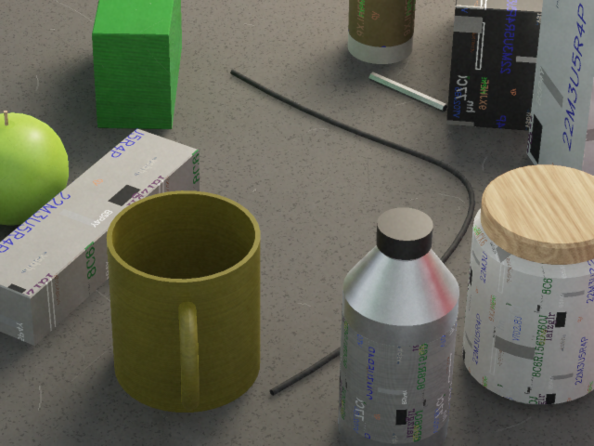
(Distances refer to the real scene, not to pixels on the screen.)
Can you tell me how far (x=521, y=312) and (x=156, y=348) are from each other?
0.21 m

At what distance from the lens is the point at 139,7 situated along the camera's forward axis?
1.28 m

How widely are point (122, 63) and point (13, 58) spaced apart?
14.5 centimetres

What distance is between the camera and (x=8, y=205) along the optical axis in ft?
3.82

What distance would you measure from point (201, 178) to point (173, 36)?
114 mm

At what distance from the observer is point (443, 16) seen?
143.6 cm

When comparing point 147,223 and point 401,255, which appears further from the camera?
point 147,223

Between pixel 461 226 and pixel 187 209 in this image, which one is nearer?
pixel 187 209

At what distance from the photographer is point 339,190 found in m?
1.24

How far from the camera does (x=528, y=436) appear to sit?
1.04 meters

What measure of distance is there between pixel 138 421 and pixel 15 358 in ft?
0.32

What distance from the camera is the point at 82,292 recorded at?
113.0 centimetres

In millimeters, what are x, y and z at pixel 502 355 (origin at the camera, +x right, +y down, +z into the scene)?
(119, 77, 1043)

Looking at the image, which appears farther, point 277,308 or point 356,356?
point 277,308

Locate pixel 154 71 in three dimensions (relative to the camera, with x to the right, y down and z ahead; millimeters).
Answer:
(-100, -107, 1268)

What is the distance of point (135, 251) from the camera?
107.3 centimetres

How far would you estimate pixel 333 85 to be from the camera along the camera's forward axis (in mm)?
1350
